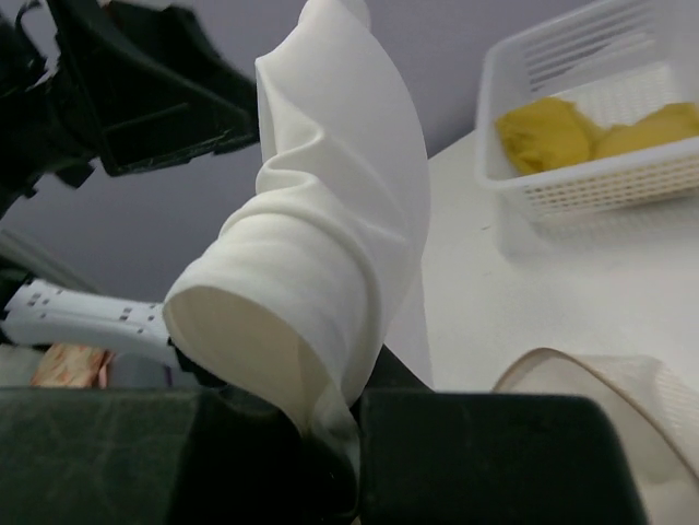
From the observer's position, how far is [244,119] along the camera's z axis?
22.4 cm

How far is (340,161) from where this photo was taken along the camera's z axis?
0.10m

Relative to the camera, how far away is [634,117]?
55.8cm

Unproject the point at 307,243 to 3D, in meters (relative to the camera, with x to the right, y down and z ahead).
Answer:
(-0.009, -0.003, 0.080)

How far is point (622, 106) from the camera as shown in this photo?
58.3 cm

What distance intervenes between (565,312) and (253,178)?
20.51 inches

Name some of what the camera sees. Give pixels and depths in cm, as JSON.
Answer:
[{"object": "bra", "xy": [328, 219], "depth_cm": 8.5}]

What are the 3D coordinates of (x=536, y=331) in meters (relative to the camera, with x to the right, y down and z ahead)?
(0.185, 0.074, 0.443)

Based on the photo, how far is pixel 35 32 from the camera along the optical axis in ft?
1.76

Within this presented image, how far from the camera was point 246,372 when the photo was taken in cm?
7.7

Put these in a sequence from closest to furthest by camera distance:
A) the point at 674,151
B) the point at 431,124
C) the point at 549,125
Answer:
the point at 674,151 < the point at 549,125 < the point at 431,124

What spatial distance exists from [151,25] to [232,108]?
3.50 inches

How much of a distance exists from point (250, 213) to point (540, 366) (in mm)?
324

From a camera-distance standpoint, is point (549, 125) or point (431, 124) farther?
point (431, 124)

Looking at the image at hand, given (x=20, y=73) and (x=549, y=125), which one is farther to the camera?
(x=549, y=125)

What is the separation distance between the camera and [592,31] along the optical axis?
0.61 meters

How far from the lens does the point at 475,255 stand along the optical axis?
55.2 centimetres

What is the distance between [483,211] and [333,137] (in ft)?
1.72
